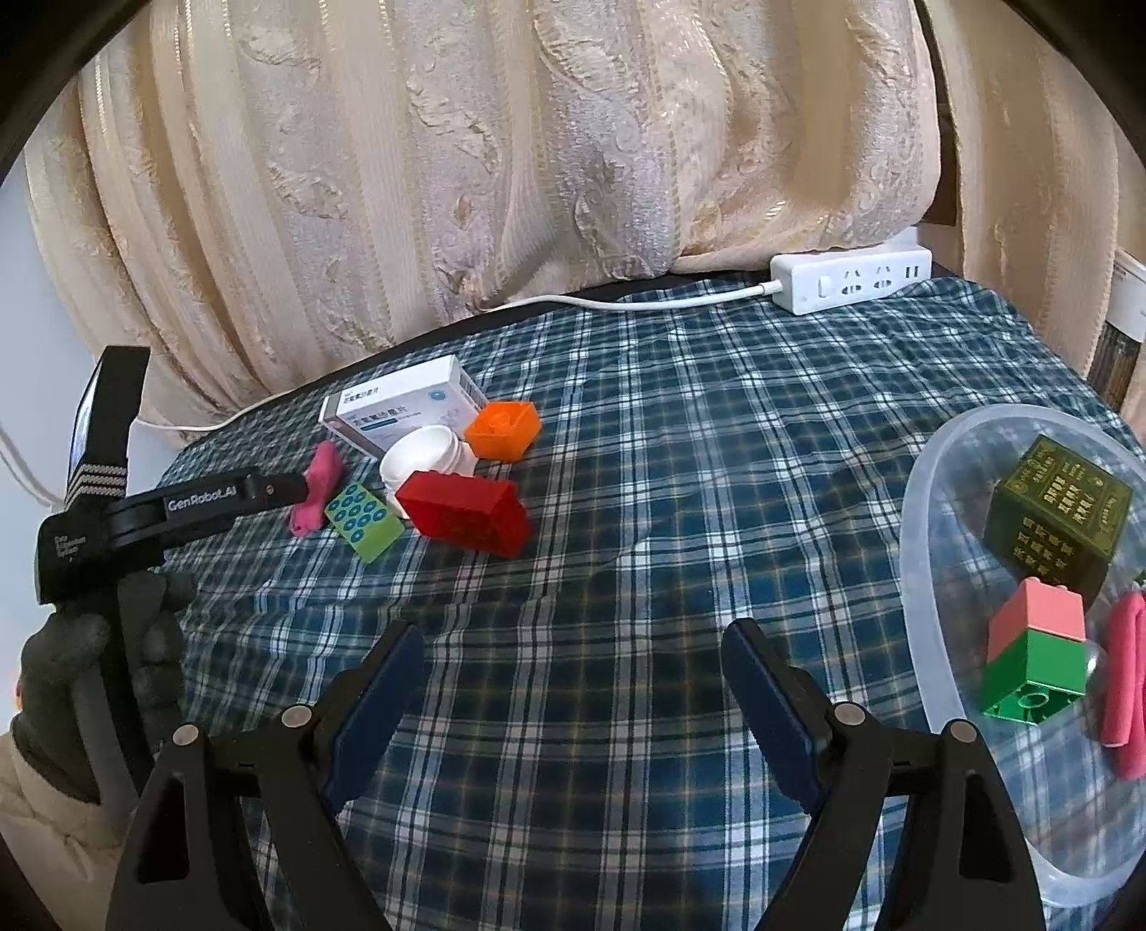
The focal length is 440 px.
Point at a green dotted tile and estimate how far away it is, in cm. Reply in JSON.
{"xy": [362, 520], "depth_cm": 22.9}
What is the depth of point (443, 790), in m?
0.132
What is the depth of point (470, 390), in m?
0.251
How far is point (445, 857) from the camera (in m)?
0.113
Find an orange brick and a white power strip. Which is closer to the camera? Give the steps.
Orange brick: at (502, 428), depth: about 24.4 cm
White power strip: at (853, 276), depth: about 27.5 cm
Compare the depths: 24.4 < 27.5
Closer: orange brick
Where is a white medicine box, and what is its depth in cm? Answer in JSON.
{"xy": [402, 412], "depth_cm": 24.9}
